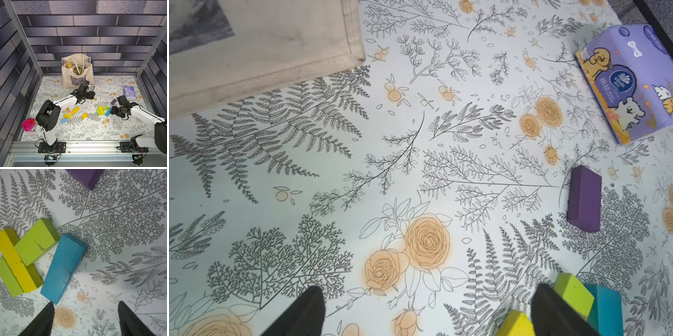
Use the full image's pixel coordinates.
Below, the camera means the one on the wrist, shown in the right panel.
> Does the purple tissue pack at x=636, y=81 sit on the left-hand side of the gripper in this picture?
No.
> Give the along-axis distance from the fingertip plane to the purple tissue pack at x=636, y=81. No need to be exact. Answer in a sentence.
Measured along the approach axis, the fingertips are short of the purple tissue pack at x=636, y=81 by 0.25 metres.
